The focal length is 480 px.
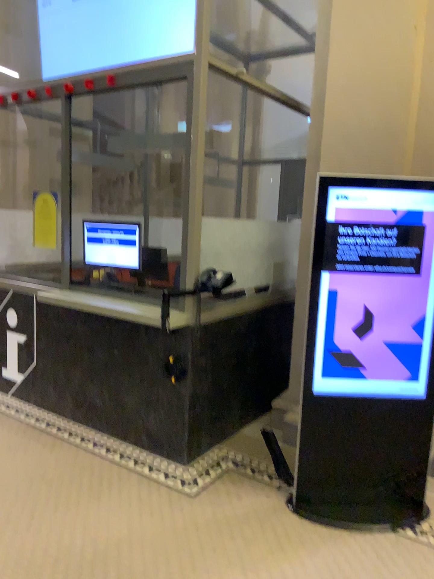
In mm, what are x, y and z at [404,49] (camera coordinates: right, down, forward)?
(1129, -1397, 2877)

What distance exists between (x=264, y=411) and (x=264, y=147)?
2.16 meters

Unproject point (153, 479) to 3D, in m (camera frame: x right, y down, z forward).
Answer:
(-0.38, 1.18, 2.90)

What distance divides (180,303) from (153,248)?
1985 millimetres

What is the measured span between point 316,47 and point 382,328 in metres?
1.83

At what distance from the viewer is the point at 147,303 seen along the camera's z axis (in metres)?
3.03

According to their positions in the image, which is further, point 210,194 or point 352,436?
point 210,194

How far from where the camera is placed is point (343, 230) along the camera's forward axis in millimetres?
2518

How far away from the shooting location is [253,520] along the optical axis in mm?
2557

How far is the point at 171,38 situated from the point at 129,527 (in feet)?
10.3

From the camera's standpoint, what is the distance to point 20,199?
4637mm

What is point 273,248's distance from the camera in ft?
13.0

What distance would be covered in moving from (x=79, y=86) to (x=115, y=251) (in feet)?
3.88

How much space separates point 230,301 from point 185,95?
4.42 ft

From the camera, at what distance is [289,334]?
369cm

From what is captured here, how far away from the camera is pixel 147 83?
3.09 metres

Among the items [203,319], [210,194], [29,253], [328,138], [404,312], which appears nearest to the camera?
[404,312]

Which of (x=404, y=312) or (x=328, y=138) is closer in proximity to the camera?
(x=404, y=312)

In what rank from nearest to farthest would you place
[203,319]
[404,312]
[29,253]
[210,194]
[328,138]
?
[404,312] → [203,319] → [328,138] → [210,194] → [29,253]

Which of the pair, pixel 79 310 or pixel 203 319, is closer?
pixel 203 319

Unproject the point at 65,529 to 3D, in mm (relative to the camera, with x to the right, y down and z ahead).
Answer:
(-751, 1227, 2396)

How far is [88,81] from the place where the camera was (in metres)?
3.28

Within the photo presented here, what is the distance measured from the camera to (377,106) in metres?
2.98
